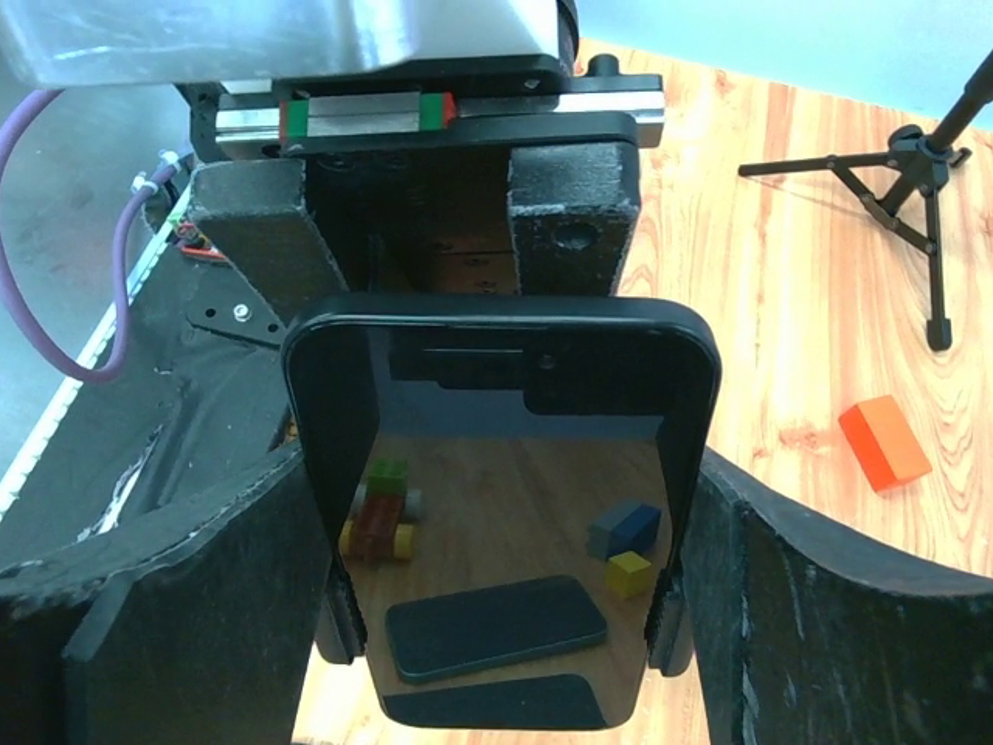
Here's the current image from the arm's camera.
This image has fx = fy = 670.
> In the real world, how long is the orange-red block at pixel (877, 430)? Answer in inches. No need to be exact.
2 in
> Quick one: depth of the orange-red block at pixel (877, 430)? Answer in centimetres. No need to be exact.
39 cm
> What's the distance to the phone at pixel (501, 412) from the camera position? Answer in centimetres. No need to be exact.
11 cm
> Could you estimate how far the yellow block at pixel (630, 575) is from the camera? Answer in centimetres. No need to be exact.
13 cm
